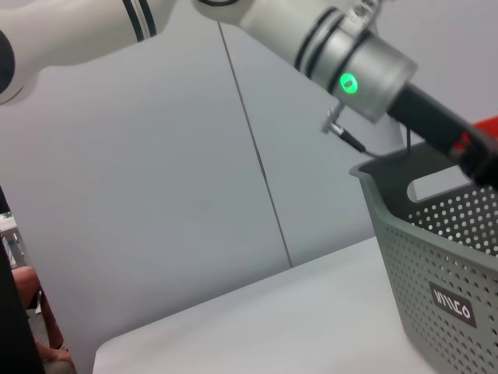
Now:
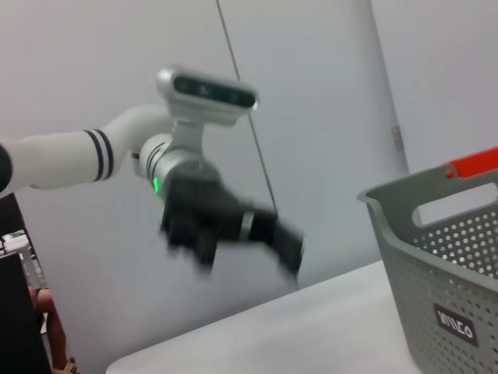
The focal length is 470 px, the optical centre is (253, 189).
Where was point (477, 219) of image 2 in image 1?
[474, 193]
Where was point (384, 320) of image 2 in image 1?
[378, 298]
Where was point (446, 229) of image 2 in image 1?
[442, 204]
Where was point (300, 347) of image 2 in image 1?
[292, 326]
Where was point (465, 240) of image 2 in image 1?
[462, 215]
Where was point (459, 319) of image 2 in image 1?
[456, 298]
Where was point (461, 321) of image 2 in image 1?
[459, 301]
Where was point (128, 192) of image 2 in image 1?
[114, 170]
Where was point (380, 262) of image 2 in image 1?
[374, 238]
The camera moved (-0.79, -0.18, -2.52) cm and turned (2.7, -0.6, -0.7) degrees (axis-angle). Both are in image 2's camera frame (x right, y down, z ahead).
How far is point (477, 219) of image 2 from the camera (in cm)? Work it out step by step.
Match in image 1: (474, 193)
Lens distortion: small
Corrected for the turn = (474, 193) rotated by (-2.7, 0.6, 0.7) degrees = (480, 218)
Disparity in x = 480 - 477 = 3 px, too small to triangulate
Depth ≈ 56.5 cm
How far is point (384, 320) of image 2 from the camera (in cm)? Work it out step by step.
Match in image 1: (378, 298)
Lens distortion: small
Corrected for the turn = (378, 298) rotated by (-2.7, 0.6, 0.7) degrees = (383, 324)
Disparity in y = 324 - 320 = 4 px, too small to triangulate
Depth ≈ 64.0 cm
